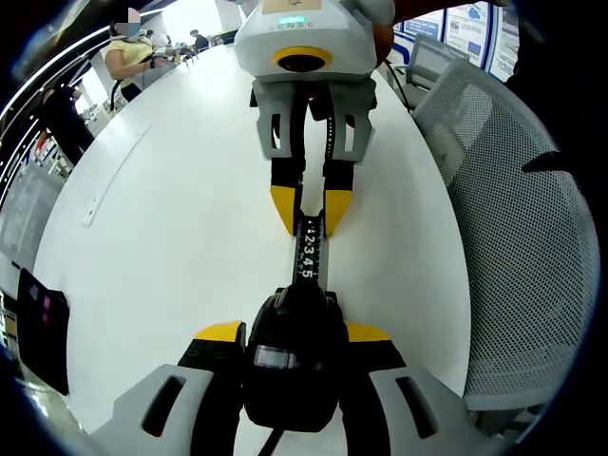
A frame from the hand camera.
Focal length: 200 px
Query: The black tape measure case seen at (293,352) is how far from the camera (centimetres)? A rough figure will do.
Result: I'd say 7 centimetres.
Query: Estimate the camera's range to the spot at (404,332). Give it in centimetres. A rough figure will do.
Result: Somewhere near 14 centimetres.
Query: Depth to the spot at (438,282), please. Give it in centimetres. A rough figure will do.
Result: Estimated at 16 centimetres.
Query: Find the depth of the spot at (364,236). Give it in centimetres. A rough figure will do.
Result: I'd estimate 19 centimetres.
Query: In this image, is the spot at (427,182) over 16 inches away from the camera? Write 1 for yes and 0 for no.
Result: 0
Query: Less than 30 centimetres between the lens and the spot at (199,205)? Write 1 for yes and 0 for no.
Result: 1
